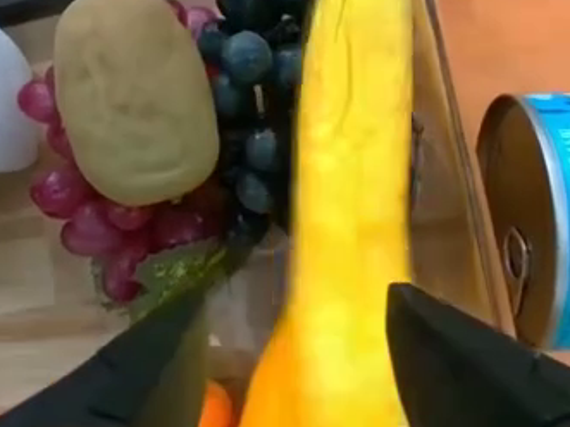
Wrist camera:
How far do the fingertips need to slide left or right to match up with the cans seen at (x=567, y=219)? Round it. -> Right 7 cm.
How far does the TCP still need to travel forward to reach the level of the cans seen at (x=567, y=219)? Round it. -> 4 cm.
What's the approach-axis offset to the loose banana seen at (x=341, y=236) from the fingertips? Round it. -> 6 cm.
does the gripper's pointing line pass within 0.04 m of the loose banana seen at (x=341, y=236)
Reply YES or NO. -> YES.
